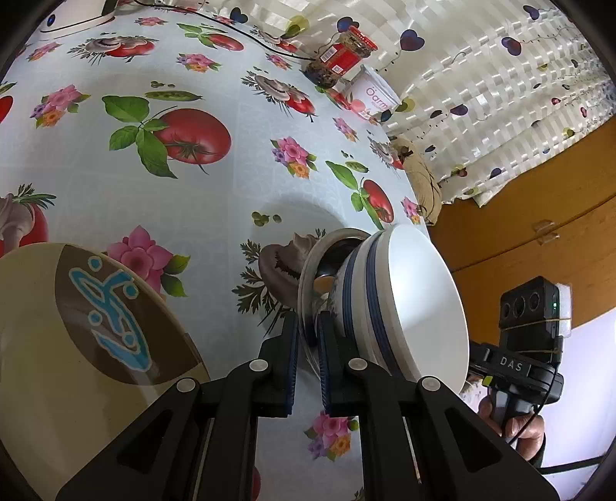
> Compare the depth of pixel (153, 221) and pixel (379, 174). Which is farther?
A. pixel (379, 174)
B. pixel (153, 221)
A. pixel (379, 174)
> I'd like the distance from the camera to pixel (280, 328).
A. 7.0 centimeters
B. 10.3 centimeters
C. 15.3 centimeters
D. 22.7 centimeters
C. 15.3 centimeters
> how far apart pixel (153, 221) and pixel (379, 174)
A. 32.3 centimeters
B. 57.7 centimeters
A. 32.3 centimeters
